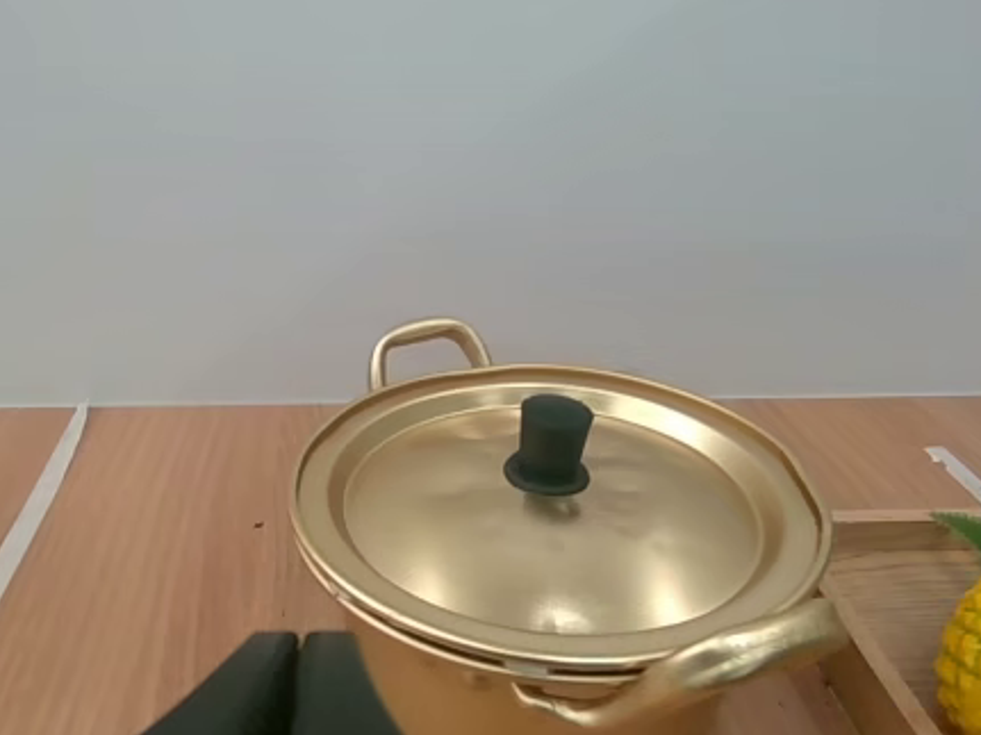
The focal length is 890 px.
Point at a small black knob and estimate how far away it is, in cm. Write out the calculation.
Pixel: (549, 444)
Endpoints: (544, 494), (552, 394)
Span in the image = √((552 - 544)² + (494 - 394)²) = 100 px
True span ≈ 3.2 cm
Depth = focal length · true span / span in the image = 890 · 3.2 / 100 = 28.5 cm
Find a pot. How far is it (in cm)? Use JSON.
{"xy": [565, 706], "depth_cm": 22.8}
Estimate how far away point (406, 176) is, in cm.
43.8
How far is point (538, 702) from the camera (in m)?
0.230
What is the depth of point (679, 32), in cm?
40.8
